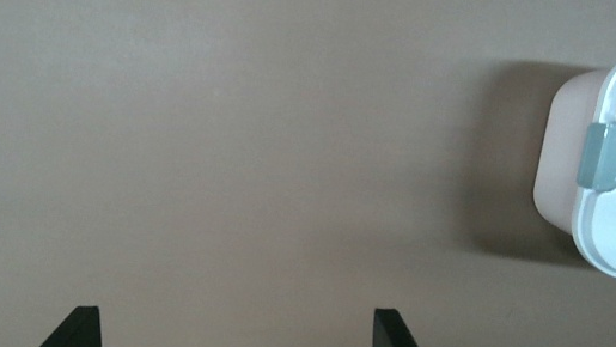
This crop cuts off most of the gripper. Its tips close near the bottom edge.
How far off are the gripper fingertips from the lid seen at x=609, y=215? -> My estimate: 45 centimeters.
